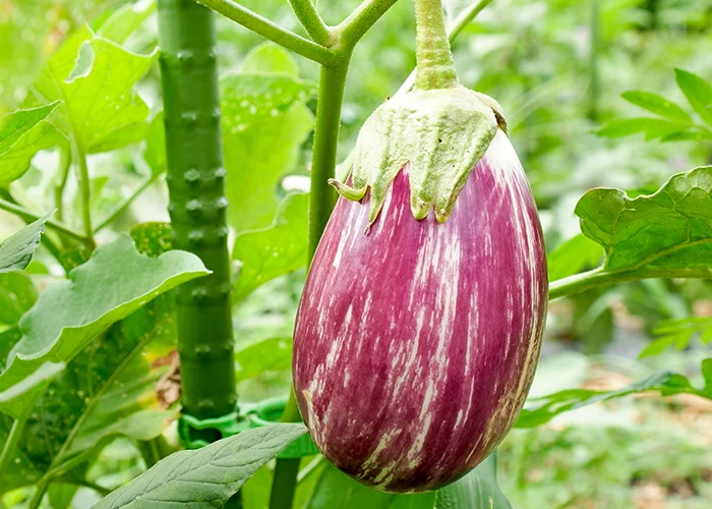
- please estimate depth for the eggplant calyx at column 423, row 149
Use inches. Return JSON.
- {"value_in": 16.3}
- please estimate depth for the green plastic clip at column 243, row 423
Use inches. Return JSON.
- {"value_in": 20.7}
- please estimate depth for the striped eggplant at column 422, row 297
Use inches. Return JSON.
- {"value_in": 15.7}
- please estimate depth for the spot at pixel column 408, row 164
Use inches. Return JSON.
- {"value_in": 16.4}
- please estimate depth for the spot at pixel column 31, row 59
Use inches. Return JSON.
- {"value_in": 12.0}
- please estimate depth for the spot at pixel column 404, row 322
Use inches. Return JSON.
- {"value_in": 15.7}
